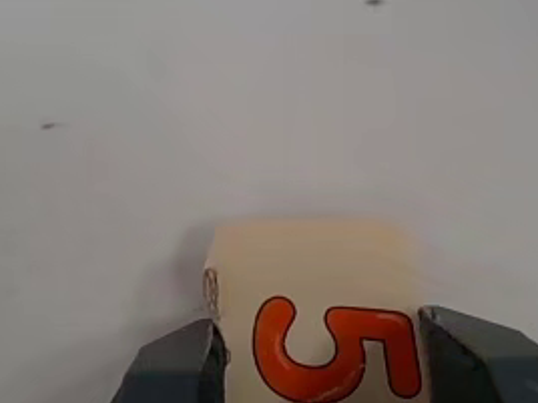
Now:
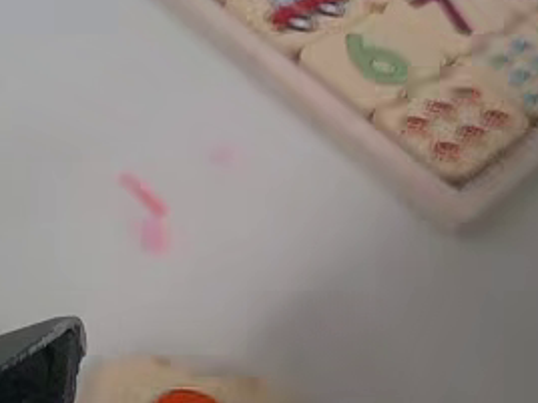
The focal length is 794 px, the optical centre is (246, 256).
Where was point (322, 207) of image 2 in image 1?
out of view
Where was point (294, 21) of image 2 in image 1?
out of view
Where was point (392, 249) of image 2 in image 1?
out of view
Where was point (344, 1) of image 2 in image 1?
out of view
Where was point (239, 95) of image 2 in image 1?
out of view
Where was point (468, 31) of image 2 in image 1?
out of view
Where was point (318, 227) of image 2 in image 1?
out of view
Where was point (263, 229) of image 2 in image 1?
out of view
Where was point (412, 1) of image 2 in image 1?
out of view
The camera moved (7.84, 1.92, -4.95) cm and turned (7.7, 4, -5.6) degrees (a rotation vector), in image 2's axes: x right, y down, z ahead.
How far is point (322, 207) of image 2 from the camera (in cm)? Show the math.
In image 1: out of view, so can't triangulate
Depth by eye ≈ 18.8 cm
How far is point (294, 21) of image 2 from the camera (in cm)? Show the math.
In image 1: out of view, so can't triangulate
Depth by eye ≈ 21.8 cm
